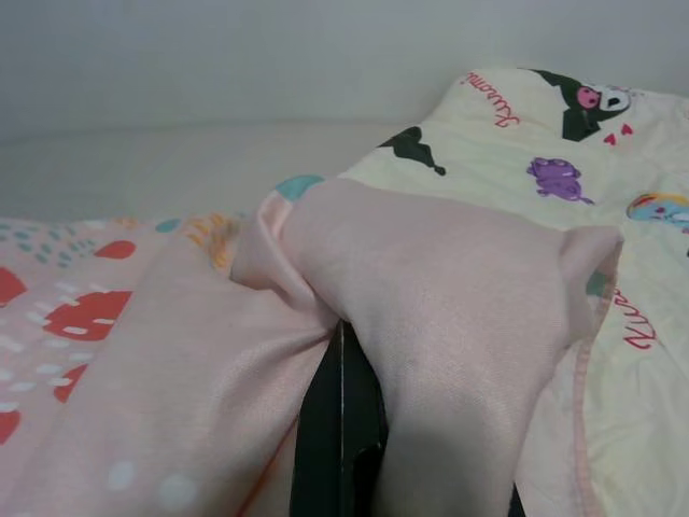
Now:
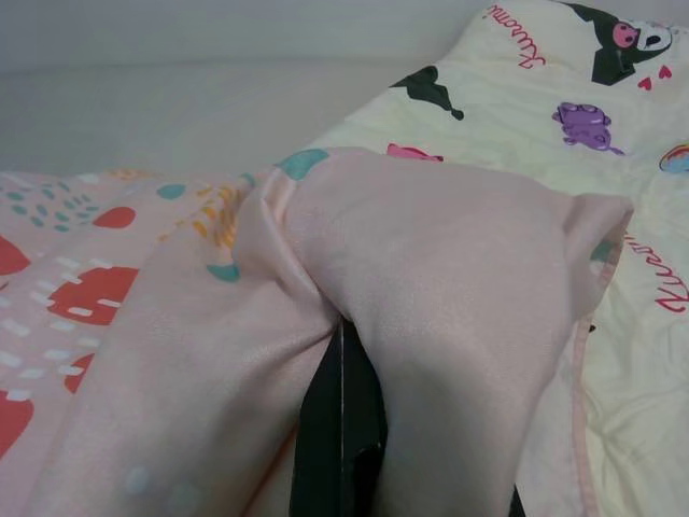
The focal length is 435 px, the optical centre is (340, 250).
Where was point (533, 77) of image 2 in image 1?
[508, 134]
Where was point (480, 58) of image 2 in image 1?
[460, 119]
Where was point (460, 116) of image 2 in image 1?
[442, 172]
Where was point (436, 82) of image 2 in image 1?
[420, 141]
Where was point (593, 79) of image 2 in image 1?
[563, 136]
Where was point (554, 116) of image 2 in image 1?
[529, 170]
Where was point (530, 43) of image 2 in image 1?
[504, 105]
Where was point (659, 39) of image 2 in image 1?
[618, 100]
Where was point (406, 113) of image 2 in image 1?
[393, 170]
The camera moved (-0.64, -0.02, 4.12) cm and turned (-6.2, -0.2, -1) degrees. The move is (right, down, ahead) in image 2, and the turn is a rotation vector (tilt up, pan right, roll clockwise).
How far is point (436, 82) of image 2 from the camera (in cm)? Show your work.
In image 1: (420, 141)
Lens distortion: small
With the camera's turn undone = (420, 141) rotated by (6.2, 0.2, 1) degrees = (427, 91)
Shift in x = 427 − 436 = -9 px, too small to triangulate
Estimated depth ≈ 67.4 cm
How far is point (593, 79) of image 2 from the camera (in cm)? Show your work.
In image 1: (563, 136)
Lens distortion: small
With the camera's turn undone = (563, 136) rotated by (6.2, 0.2, 1) degrees = (575, 88)
Shift in x = 575 − 593 = -18 px
Pixels from centre = 575 − 340 = 235 px
Depth = (focal length × move right − pixels from centre × move ahead) ÷ shift = (435 × (-0.64) − 235 × 4.12) ÷ (-18) = (-278.4 − 968.2) ÷ (-18) = -1246.6 ÷ (-18) = 69.3 cm
